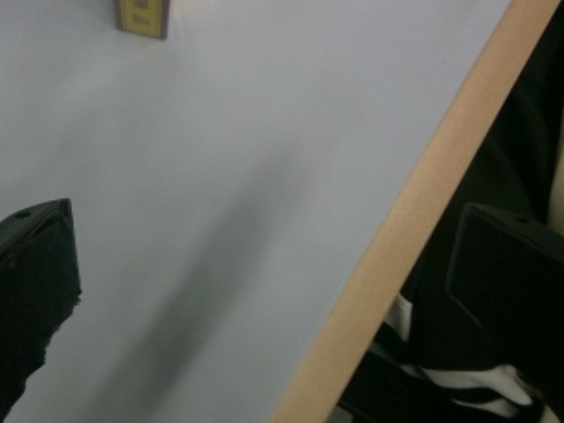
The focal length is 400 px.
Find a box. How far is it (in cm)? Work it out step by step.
Position in the image: (142, 6)
Endpoints: (114, 11), (168, 11)
Size in pixels = 168 − 114 = 54 px
Real size ≈ 2.3 cm
Depth = focal length × real size ÷ size in pixels = 400 × 2.3 ÷ 54 = 17.0 cm
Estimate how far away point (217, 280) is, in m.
0.175
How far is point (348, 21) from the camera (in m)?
0.200
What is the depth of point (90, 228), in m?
0.168
